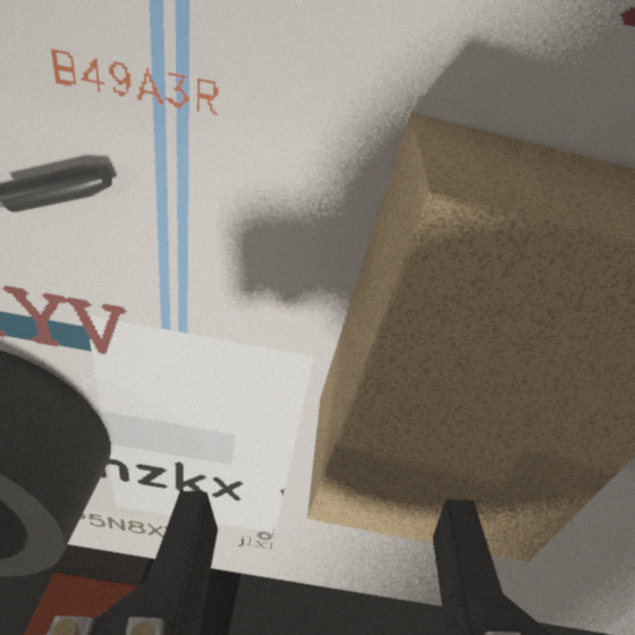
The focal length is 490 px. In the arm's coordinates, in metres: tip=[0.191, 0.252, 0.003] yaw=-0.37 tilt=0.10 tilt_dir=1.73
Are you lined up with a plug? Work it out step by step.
Plug: pixel (53, 187)
Going straight down, the gripper lands at: (339, 324)
Offset right in the image ≈ -0.089 m
Offset up in the image ≈ 0.055 m
Image right, in the arm's axes = (cos(yaw), sin(yaw)) = (cos(-0.37), sin(-0.37)) = (0.932, -0.362)
Image up, in the arm's axes = (-sin(yaw), cos(yaw)) = (0.362, 0.932)
Move = offset right · image right + offset up · image up = -0.089 · (0.932, -0.362) + 0.055 · (0.362, 0.932) = (-0.063, 0.083) m
Target = tip + move = (0.191, 0.252) + (-0.063, 0.083) = (0.128, 0.335) m
Length of the move = √((-0.063)² + 0.083²) = 0.104 m
Lined up (within 0.02 m)? 0.104 ≥ 0.02, so no
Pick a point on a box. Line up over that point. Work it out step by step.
Box: pixel (483, 344)
Going straight down, the gripper lands at: (339, 324)
Offset right in the image ≈ 0.035 m
Offset up in the image ≈ 0.042 m (measured parallel to the ground, though from here the point appears below the landing spot)
Image right, in the arm's axes = (cos(yaw), sin(yaw)) = (cos(-0.37), sin(-0.37)) = (0.932, -0.362)
Image up, in the arm's axes = (-sin(yaw), cos(yaw)) = (0.362, 0.932)
Move = offset right · image right + offset up · image up = 0.035 · (0.932, -0.362) + 0.042 · (0.362, 0.932) = (0.048, 0.026) m
Target = tip + move = (0.191, 0.252) + (0.048, 0.026) = (0.239, 0.278) m
Length of the move = √(0.048² + 0.026²) = 0.055 m
Lined up already (within 0.02 m)? 0.055 ≥ 0.02, so no
